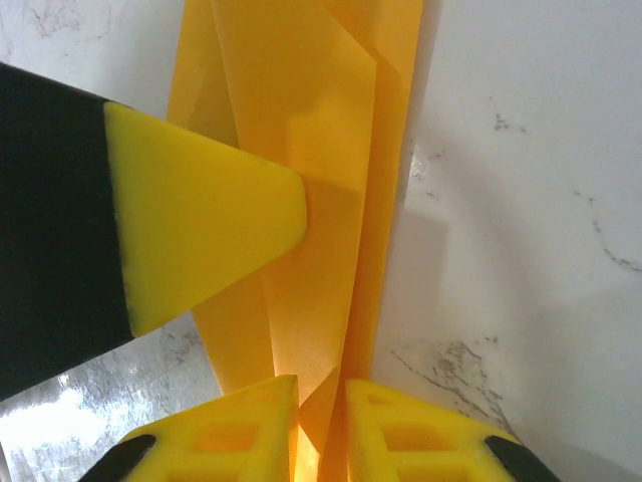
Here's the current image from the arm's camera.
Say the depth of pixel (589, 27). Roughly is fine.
approximately 7 cm
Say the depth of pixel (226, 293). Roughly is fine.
approximately 12 cm
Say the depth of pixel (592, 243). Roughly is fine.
approximately 7 cm
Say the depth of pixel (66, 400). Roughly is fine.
approximately 20 cm
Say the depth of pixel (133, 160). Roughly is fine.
approximately 6 cm
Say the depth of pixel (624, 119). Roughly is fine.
approximately 6 cm
